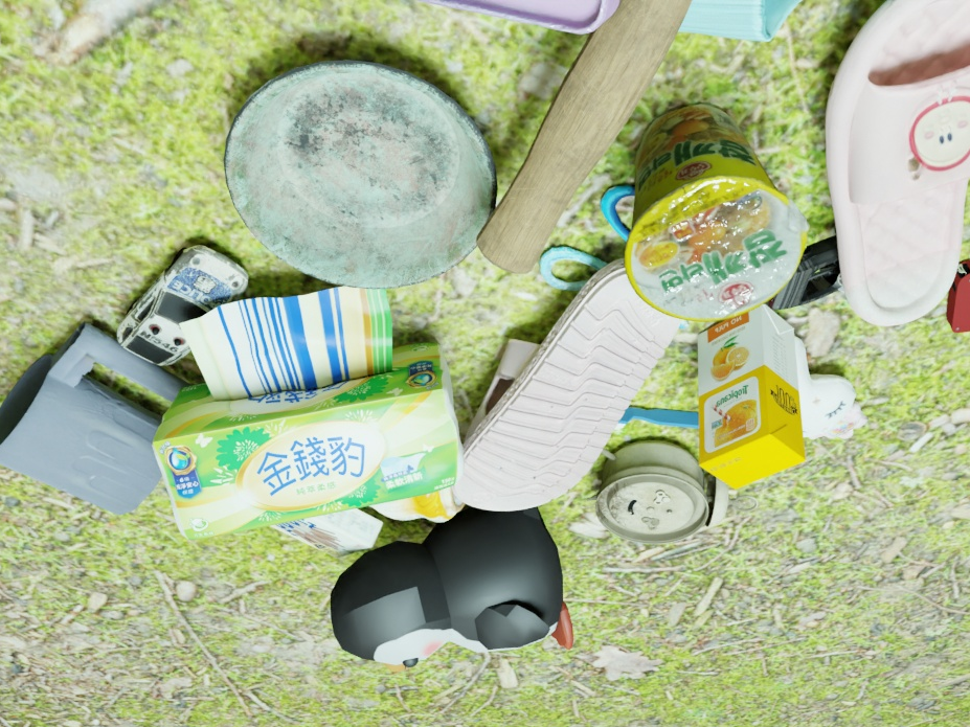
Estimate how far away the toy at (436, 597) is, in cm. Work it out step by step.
Opposite edges: (330, 601), (562, 572)
Real size across the view ≈ 19.2 cm
Size in pixels = √((562 − 330)² + (601 − 572)²) = 234 px
Focal length ≈ 960 px
Depth = focal length × real size ÷ size in pixels = 960 × 19.2 ÷ 234 = 78.8 cm
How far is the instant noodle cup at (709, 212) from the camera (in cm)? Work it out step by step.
Opposite edges: (652, 122), (776, 294)
Real size across the view ≈ 12.5 cm
Size in pixels = √((776 − 652)² + (294 − 122)²) = 212 px
Depth = focal length × real size ÷ size in pixels = 960 × 12.5 ÷ 212 = 56.6 cm
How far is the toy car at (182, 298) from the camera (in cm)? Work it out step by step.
Opposite edges: (227, 256), (136, 354)
Real size across the view ≈ 9.0 cm
Size in pixels = √((227 − 136)² + (354 − 256)²) = 134 px
Depth = focal length × real size ÷ size in pixels = 960 × 9.0 ÷ 134 = 64.5 cm
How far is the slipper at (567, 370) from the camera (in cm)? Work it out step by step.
Opposite edges: (644, 301), (482, 509)
Real size across the view ≈ 19.3 cm
Size in pixels = √((644 − 482)² + (509 − 301)²) = 264 px
Depth = focal length × real size ÷ size in pixels = 960 × 19.3 ÷ 264 = 70.2 cm
